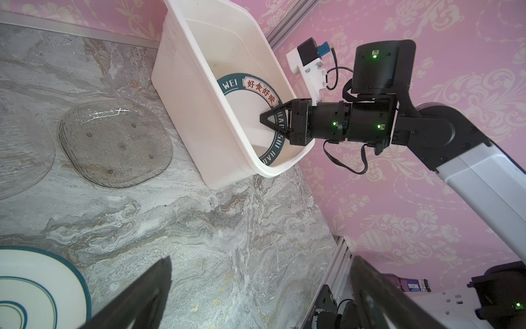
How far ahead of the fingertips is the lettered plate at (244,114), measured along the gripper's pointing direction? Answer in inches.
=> 11.6in
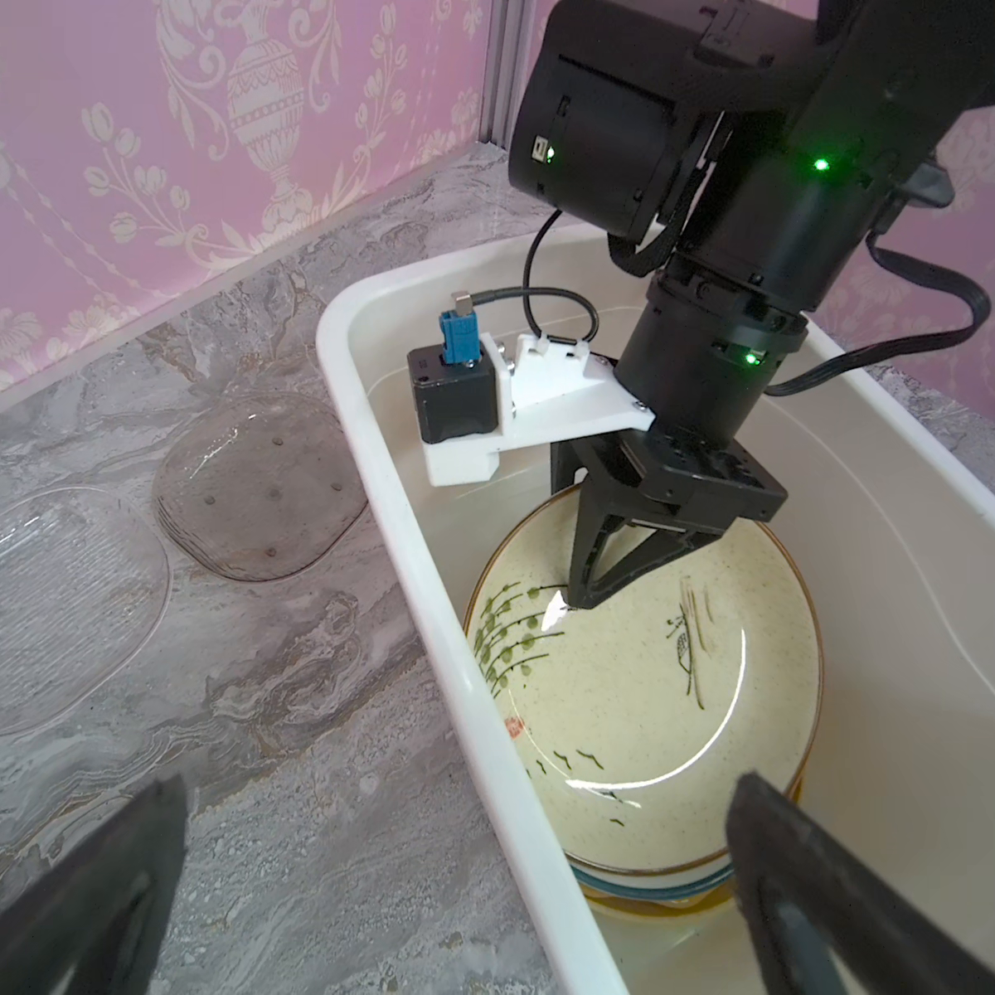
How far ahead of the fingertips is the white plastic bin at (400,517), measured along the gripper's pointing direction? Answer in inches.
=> 4.5in
